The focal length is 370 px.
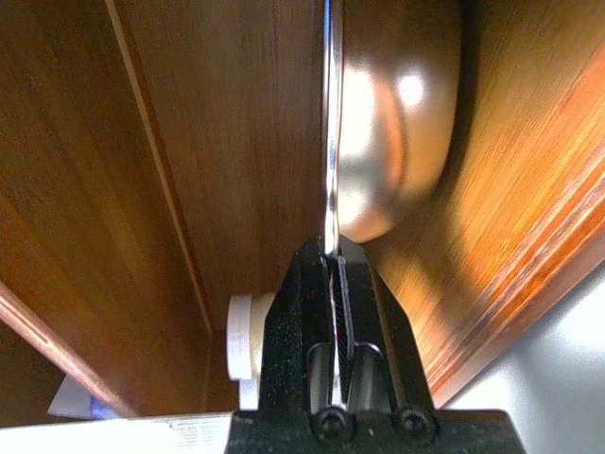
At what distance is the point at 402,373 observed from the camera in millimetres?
68

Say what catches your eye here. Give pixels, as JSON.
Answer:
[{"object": "white bottle", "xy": [248, 331]}]

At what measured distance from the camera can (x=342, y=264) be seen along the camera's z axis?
3.54 inches

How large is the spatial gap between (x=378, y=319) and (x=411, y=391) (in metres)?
0.01

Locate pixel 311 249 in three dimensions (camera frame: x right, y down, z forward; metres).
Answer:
(0.004, 0.006, 0.097)

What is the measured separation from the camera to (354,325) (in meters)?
0.07

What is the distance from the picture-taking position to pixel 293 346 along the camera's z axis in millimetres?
71

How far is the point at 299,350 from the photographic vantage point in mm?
70

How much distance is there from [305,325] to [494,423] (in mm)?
37

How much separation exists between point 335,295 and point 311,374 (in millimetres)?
20

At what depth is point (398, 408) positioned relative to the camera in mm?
64

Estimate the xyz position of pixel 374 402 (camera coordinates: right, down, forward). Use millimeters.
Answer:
(15, 34, 72)

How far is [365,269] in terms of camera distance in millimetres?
89

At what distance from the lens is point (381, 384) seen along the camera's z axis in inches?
2.76
